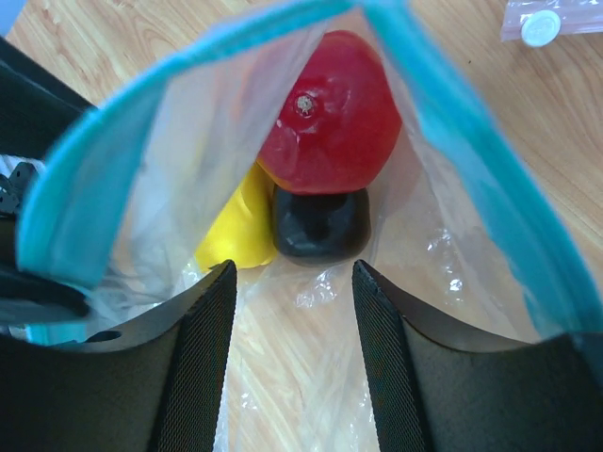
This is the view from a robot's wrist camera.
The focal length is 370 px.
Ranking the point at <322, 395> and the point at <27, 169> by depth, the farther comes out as the point at <27, 169>.
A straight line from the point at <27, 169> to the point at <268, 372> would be 33.8 cm long.
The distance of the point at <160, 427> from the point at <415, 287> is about 18.9 cm.
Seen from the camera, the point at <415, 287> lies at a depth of 23.0 cm.
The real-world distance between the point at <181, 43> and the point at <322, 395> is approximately 30.9 cm.
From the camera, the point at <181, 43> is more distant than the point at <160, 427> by 24.7 cm.
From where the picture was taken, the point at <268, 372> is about 27.0 cm away.
